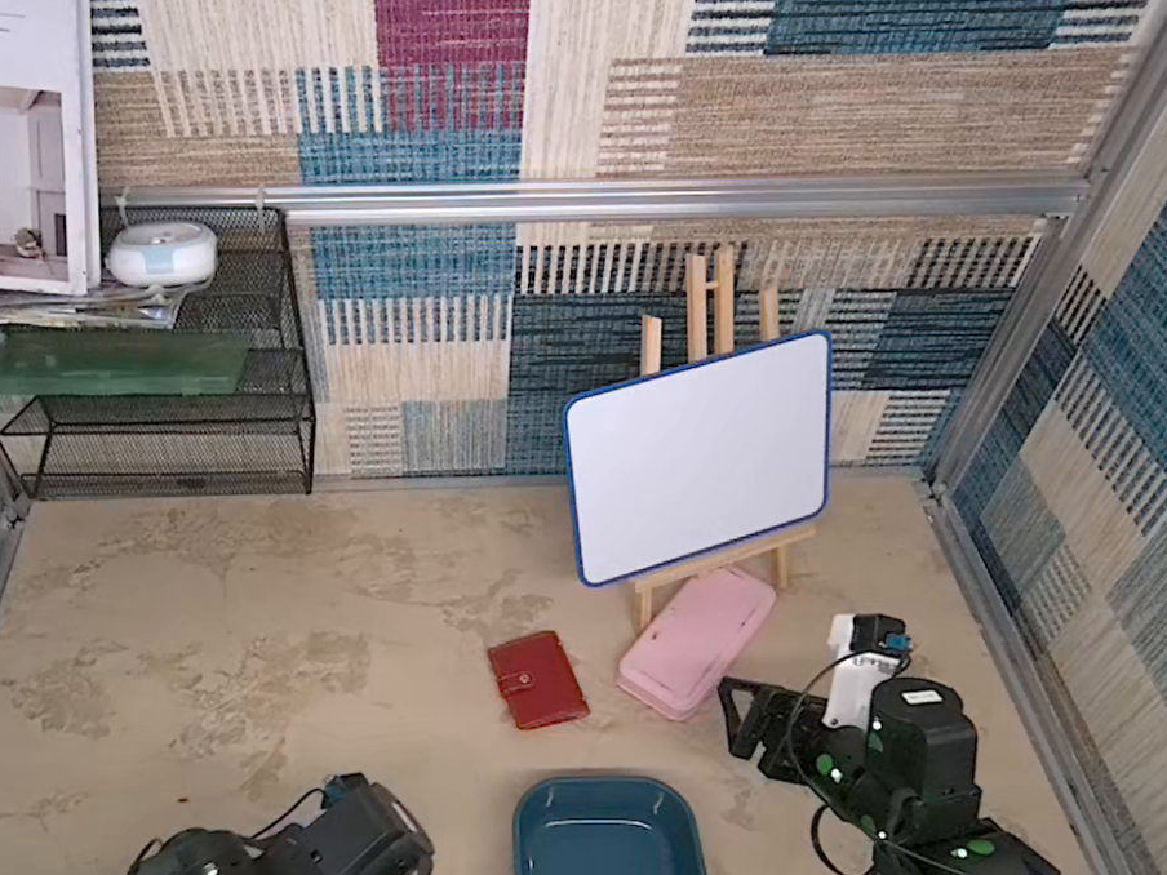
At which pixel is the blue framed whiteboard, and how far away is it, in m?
(719, 456), 0.954 m
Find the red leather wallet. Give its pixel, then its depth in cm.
(542, 685), 103.1 cm
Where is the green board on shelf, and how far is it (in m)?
(20, 362), 1.018 m
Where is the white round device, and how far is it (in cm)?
(141, 254), 87.5 cm
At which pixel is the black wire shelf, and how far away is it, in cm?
(253, 442), 121.6 cm
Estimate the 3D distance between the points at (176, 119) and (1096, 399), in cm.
93.8
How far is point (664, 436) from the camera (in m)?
0.94
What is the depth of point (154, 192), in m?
0.95
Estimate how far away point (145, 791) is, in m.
0.97
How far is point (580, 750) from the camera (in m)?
1.00
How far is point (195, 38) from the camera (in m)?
0.85
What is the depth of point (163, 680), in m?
1.05
